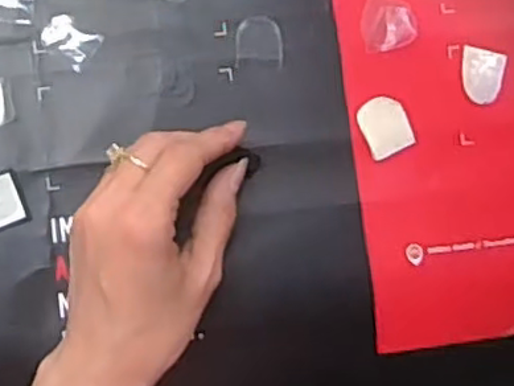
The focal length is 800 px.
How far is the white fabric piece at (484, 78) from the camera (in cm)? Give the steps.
Edges: (483, 48), (483, 105)
Physical size ≈ 3.0 cm
Size in pixels = 105 − 48 = 57 px
Distance = focal length × physical size ÷ size in pixels = 800 × 3.0 ÷ 57 = 42.1 cm
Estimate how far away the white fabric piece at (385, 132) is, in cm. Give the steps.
Edges: (372, 98), (397, 153)
Physical size ≈ 3.2 cm
Size in pixels = √((397 − 372)² + (153 − 98)²) = 60 px
Distance = focal length × physical size ÷ size in pixels = 800 × 3.2 ÷ 60 = 42.7 cm
